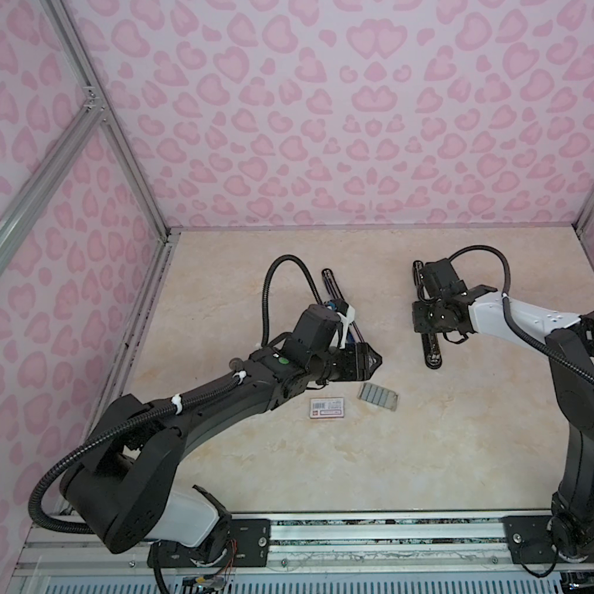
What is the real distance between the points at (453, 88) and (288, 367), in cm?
70.7
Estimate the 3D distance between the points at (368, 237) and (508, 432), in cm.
59.3
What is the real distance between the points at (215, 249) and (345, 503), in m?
0.71
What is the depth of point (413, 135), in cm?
104.8
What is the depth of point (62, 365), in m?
0.85
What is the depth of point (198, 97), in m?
0.97
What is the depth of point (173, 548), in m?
0.74
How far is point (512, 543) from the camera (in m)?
0.74
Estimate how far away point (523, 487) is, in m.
0.81
